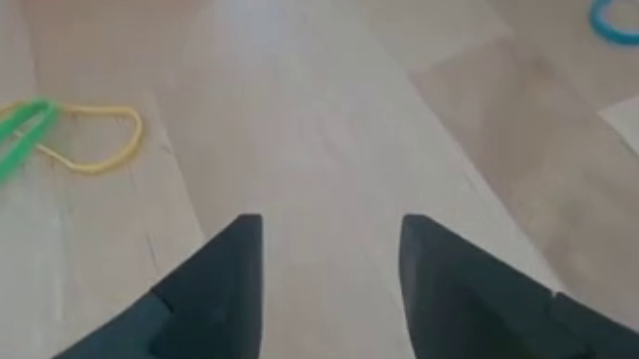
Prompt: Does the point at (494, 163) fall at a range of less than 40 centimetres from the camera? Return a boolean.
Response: True

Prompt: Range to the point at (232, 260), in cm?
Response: Around 8.3 centimetres.

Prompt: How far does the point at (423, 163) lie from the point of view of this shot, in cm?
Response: Around 21.2 centimetres.

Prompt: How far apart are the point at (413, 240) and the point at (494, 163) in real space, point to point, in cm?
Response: Around 11.5 centimetres.

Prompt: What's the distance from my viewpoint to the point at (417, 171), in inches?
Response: Around 8.3 inches.

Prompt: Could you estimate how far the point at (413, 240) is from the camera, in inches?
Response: Around 4.1 inches.

